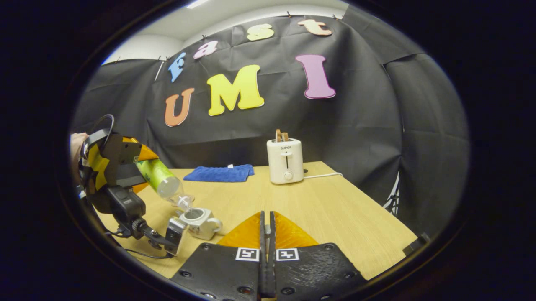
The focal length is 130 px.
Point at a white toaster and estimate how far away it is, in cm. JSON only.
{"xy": [285, 159], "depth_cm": 43.9}
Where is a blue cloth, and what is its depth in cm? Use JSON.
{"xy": [203, 174], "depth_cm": 59.8}
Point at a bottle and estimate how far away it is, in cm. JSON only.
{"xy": [161, 183], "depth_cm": 17.5}
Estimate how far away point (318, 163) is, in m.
0.660
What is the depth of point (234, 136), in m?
0.696
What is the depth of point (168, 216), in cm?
24.0
